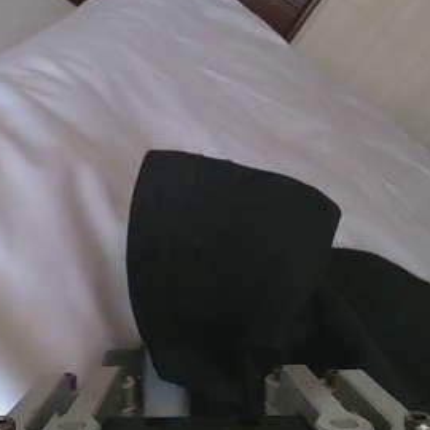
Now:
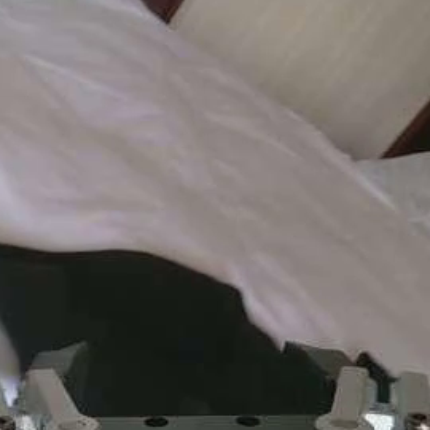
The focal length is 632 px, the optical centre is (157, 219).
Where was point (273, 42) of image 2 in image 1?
[383, 79]
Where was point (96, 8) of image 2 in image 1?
[242, 33]
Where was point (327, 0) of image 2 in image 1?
out of view
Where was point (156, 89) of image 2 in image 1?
[318, 109]
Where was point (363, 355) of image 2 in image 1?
out of view
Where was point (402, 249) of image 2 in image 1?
out of view
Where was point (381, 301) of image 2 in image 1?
out of view
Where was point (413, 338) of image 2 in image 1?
out of view
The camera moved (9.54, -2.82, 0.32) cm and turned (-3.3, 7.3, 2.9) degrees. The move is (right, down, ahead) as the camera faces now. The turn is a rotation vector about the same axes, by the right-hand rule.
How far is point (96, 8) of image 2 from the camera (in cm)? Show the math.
Same point in image 1: (242, 33)
Lens distortion: small
Corrected for the turn = (242, 33) rotated by (3.3, -7.3, -2.9) degrees = (151, -8)
Parallax in x = 151 - 96 = 55 px
Pixels from centre = 151 - 157 = -6 px
Depth = (focal length * move right - pixels from centre * move ahead) / parallax = (632 * 9.54 - (-6) * 0.32) / 55 = (6029.28 - (-1.92)) / 55 = 6031.2 / 55 = 109.7 cm
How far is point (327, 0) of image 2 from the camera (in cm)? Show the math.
Same point in image 1: out of view, so can't triangulate
Depth ~ 328.6 cm
